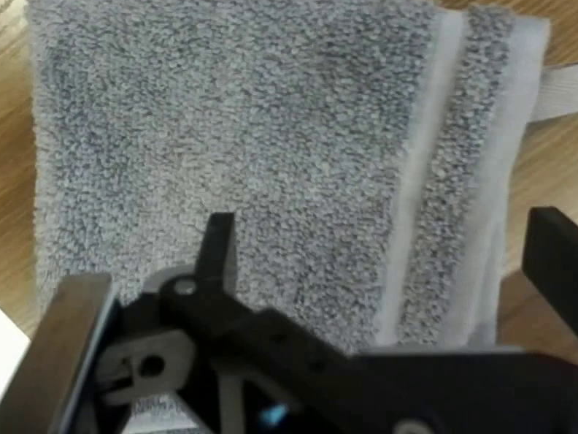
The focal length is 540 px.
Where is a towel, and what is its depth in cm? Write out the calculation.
Pixel: (317, 111)
Opposite edges: (36, 132), (507, 189)
Apparent size = sqrt((507 - 36)^2 + (189 - 132)^2) = 474 px
True size ≈ 18.5 cm
Depth = focal length * true size / apparent size = 540 * 18.5 / 474 = 21.1 cm
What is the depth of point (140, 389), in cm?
11.2
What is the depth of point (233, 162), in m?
0.207
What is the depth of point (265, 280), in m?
0.215
